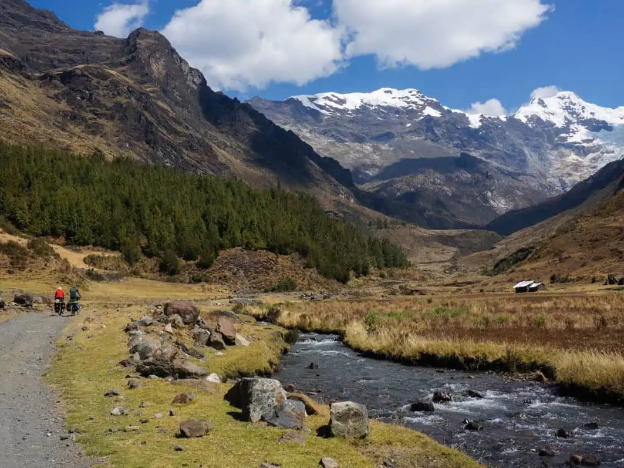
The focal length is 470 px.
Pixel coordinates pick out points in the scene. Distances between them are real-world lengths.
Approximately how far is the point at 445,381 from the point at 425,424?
8.43 meters

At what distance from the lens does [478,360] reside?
99.4 ft

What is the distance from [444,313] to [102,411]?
38990mm

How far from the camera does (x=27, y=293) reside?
5270 centimetres

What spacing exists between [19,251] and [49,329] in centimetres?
4566

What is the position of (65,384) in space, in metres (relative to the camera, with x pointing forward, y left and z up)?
(18.83, 10.03, -6.12)

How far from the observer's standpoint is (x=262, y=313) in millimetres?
62131

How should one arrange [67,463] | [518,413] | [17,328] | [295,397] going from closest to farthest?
[67,463] → [295,397] → [518,413] → [17,328]

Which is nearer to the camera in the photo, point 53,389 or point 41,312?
point 53,389

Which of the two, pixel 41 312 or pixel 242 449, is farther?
pixel 41 312

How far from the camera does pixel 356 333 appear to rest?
41.7 m

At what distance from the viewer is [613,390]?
21.1m

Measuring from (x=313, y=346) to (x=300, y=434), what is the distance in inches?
1122

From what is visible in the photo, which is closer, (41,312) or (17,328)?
(17,328)

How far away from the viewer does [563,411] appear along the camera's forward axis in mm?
20321

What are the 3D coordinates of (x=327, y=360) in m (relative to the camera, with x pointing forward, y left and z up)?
(34.71, -1.11, -9.35)

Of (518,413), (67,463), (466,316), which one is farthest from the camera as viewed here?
(466,316)

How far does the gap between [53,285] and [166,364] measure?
5455 centimetres

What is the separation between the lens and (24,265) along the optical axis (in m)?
68.9

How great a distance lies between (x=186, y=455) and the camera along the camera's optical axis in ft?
38.8

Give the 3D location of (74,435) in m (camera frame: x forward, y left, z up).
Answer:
(12.97, 6.66, -5.66)

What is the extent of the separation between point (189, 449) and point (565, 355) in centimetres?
2098

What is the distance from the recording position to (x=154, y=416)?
14.9 meters
